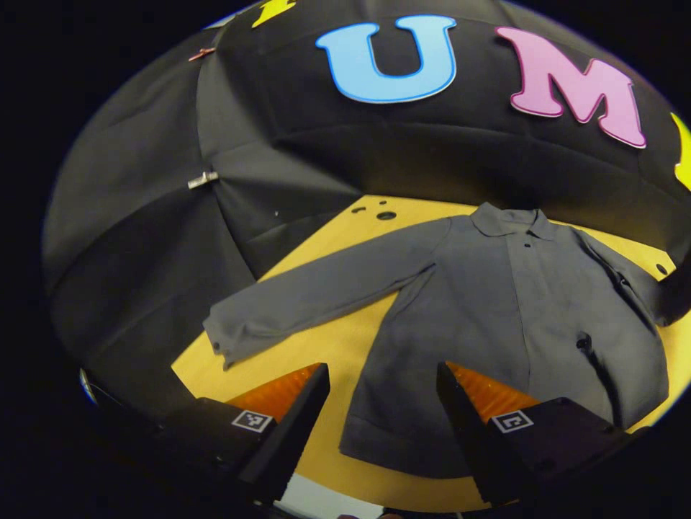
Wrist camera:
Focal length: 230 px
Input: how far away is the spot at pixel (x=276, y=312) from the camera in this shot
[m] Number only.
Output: 0.355
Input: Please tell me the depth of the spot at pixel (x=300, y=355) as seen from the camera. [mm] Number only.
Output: 289
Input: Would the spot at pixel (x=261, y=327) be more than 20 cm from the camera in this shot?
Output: yes
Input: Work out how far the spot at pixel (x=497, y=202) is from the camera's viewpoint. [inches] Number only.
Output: 19.7
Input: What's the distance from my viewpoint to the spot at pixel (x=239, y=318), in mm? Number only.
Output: 340
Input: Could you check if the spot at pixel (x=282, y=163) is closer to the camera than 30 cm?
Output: no
